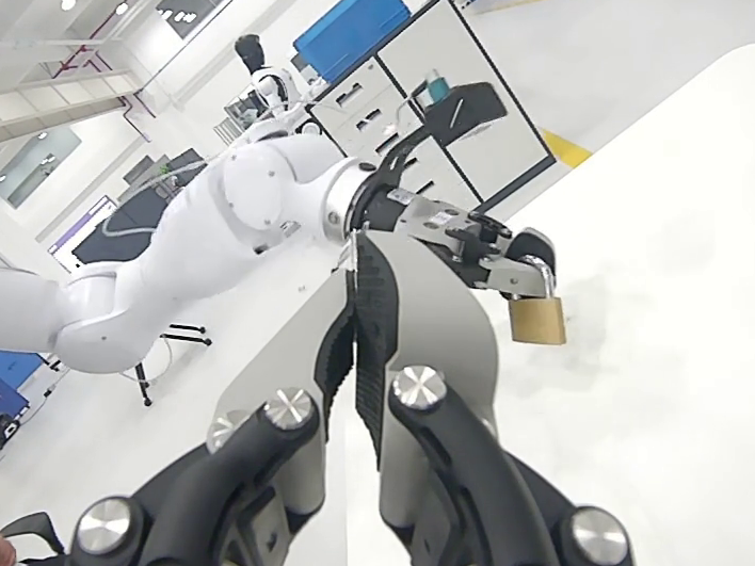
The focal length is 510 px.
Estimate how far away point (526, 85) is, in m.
3.57
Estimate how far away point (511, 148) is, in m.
2.43
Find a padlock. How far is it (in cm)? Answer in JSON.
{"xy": [539, 321], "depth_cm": 39.5}
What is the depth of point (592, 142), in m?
2.35
